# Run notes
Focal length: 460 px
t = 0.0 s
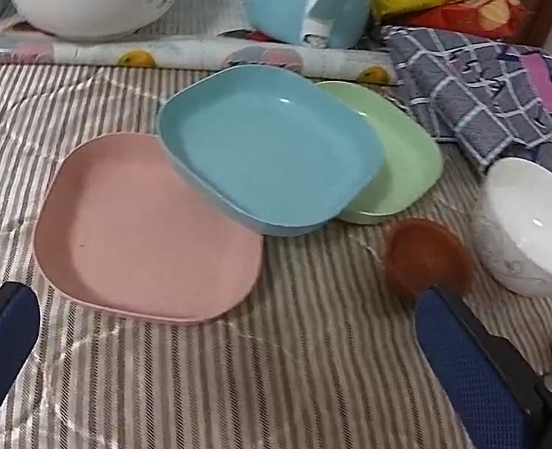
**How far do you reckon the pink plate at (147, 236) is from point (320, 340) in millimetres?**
Just about 133 mm.

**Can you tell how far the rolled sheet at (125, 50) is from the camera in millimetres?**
The rolled sheet at (125, 50) sits about 392 mm away.

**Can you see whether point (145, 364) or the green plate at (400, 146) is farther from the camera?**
I think the green plate at (400, 146).

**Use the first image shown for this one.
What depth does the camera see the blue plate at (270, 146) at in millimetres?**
Close to 329 mm.

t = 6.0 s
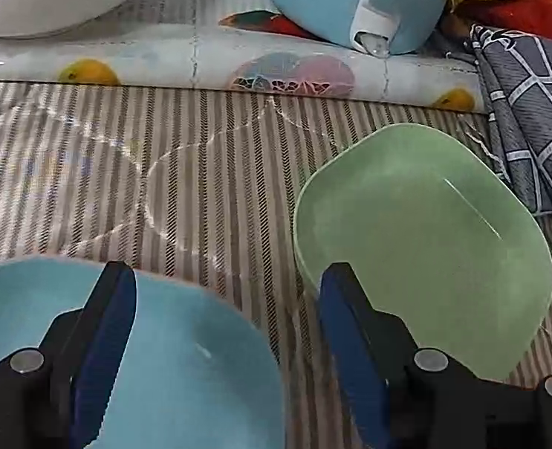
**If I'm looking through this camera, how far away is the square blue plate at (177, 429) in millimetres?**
It's roughly 172 mm from the lens.

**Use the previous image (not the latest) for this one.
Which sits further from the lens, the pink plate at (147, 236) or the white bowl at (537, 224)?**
The white bowl is farther.

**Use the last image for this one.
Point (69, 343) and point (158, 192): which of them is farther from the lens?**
point (158, 192)

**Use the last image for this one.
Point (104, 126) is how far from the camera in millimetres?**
Roughly 242 mm.

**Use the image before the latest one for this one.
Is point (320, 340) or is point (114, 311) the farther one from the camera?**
Point (320, 340) lies farther out.

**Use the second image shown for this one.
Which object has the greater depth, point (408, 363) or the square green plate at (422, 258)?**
The farther one is the square green plate at (422, 258).

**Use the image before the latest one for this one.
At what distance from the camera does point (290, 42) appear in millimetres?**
466 mm.

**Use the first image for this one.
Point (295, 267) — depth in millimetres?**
The camera is 316 mm from point (295, 267).

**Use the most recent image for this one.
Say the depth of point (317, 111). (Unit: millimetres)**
About 285 mm.

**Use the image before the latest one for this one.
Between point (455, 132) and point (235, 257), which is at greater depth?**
Point (455, 132), it's more distant.

